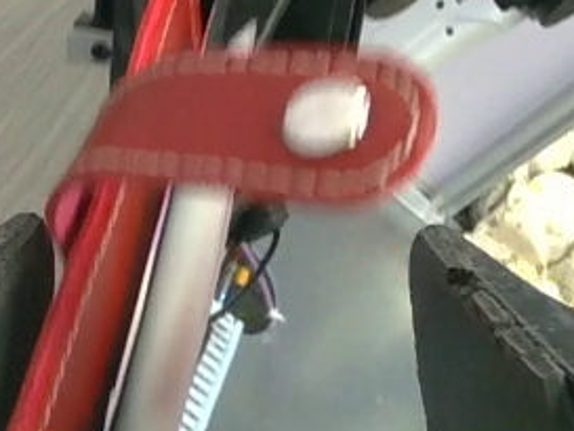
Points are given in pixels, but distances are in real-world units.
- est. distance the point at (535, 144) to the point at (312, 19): 768 millimetres
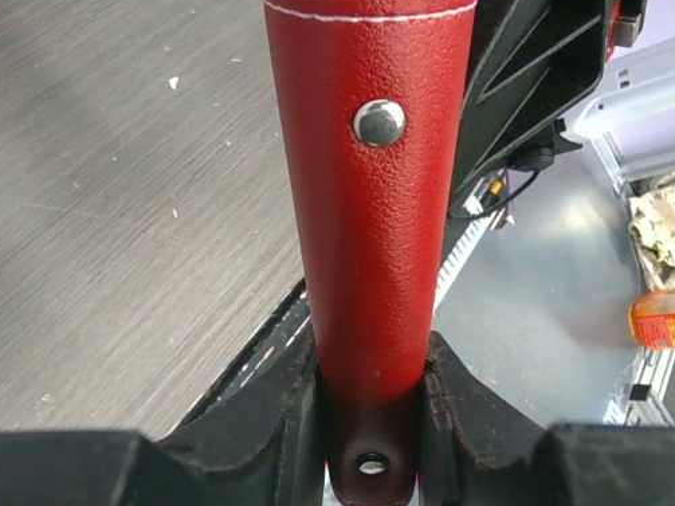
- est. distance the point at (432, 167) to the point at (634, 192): 953 millimetres
